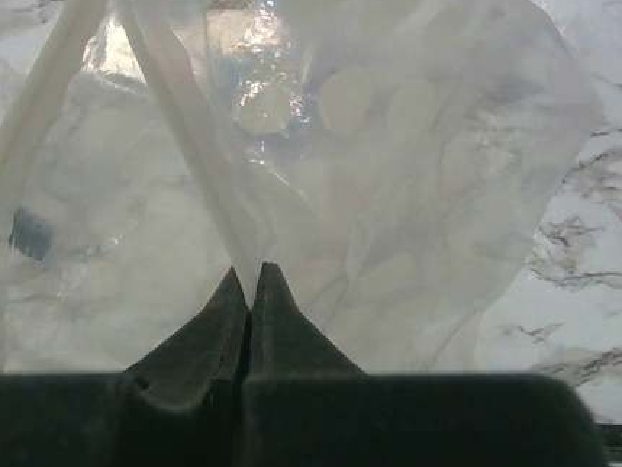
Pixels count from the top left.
pixel (405, 102) camera range (centimeters) = 32.5
line length pixel (251, 54) to pixel (334, 151) (centimeters) = 7.4
dist pixel (579, 373) to pixel (524, 68) (centimeters) = 18.9
pixel (344, 79) ↔ pixel (405, 102) distance (centimeters) = 3.7
